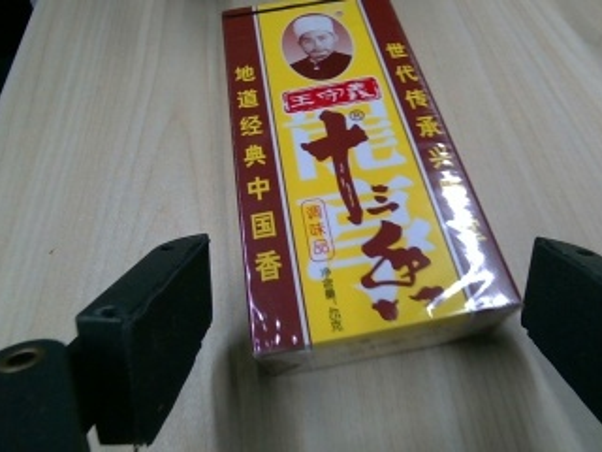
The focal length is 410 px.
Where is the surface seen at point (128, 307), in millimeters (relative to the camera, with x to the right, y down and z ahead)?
(-26, 12, 63)

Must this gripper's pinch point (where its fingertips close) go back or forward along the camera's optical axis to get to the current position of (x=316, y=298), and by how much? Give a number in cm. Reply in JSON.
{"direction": "back", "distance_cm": 2.3}

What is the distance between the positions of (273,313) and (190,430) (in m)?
0.039

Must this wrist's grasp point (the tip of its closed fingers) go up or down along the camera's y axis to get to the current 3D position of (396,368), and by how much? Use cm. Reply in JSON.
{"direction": "down", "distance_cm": 2.9}

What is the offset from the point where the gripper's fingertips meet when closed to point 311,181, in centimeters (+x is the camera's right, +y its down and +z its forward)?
(-1.3, -1.8, -0.9)

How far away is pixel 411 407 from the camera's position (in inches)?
3.83

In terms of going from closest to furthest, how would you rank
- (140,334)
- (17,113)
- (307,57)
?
(140,334)
(307,57)
(17,113)

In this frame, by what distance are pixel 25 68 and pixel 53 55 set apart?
1.2cm

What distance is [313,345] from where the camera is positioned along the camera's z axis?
8.4 cm

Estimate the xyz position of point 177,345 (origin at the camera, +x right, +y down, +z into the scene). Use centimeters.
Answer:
(-2.2, 2.1, 7.4)

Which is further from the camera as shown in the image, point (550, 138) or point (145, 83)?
point (145, 83)

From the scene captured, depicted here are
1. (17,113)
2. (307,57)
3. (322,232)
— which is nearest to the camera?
(322,232)

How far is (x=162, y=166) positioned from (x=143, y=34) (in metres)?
0.074

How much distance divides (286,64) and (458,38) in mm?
83

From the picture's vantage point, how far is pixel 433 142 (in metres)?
0.106

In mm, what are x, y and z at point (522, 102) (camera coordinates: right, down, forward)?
(80, -45, 143)

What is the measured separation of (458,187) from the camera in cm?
9.8

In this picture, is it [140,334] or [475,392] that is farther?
[475,392]

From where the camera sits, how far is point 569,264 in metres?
0.072

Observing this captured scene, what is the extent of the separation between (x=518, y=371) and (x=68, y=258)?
12.9 centimetres

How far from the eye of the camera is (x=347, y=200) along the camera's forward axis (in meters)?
0.099

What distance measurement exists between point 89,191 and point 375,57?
101 mm

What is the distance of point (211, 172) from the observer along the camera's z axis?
13.8 cm

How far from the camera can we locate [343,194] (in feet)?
0.329

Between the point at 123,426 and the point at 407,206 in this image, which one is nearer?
the point at 123,426

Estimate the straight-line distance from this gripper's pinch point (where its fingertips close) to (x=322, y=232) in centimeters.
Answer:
2.0

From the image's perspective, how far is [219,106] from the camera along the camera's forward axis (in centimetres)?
15.3
